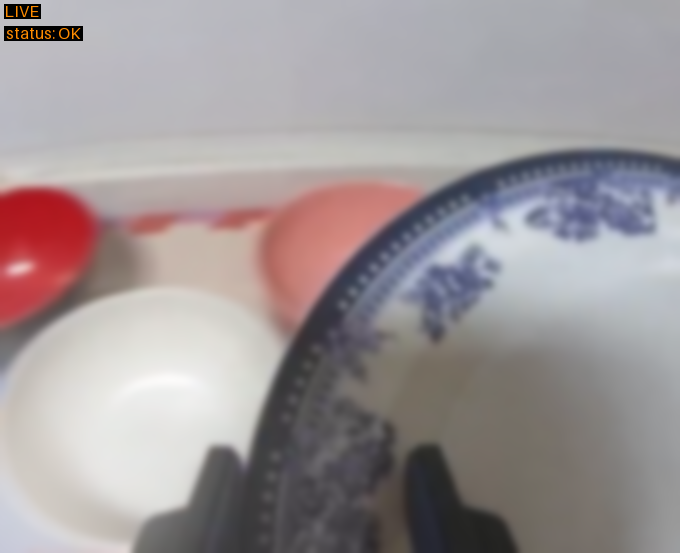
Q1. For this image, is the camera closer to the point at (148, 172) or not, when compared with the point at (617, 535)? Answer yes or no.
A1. no

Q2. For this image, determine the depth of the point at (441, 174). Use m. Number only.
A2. 0.401

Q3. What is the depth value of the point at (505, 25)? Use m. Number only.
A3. 0.349

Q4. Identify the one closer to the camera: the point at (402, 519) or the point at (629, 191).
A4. point at (402, 519)

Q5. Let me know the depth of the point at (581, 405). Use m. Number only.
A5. 0.144

